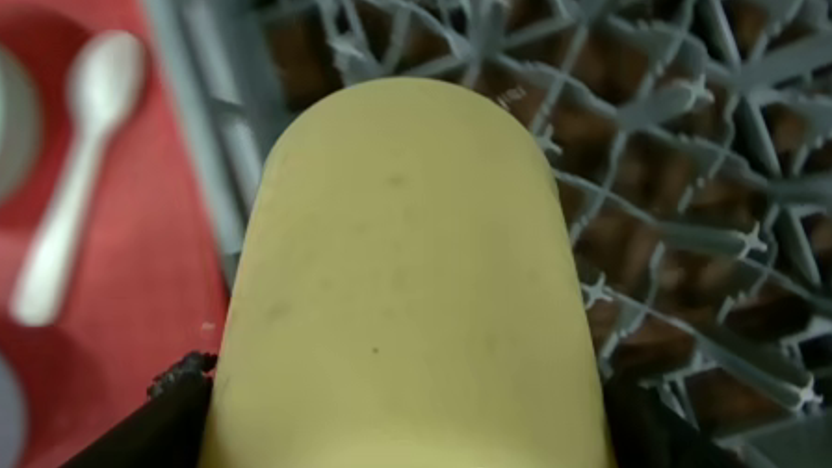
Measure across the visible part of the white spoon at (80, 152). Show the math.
True size ~ 15.7 cm
Opposite edges: (24, 324), (121, 31)
Size in the image = sqrt((121 - 24)**2 + (324 - 31)**2) = 309 px
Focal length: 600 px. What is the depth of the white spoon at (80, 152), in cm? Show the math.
Distance from the camera = focal length * true size / size in the image = 600 * 15.7 / 309 = 30.5 cm
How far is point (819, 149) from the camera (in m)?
0.268
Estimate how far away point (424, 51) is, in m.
0.289
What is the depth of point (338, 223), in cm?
9.8
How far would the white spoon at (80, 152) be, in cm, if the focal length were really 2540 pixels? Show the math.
Distance from the camera = focal length * true size / size in the image = 2540 * 15.7 / 309 = 129.1 cm
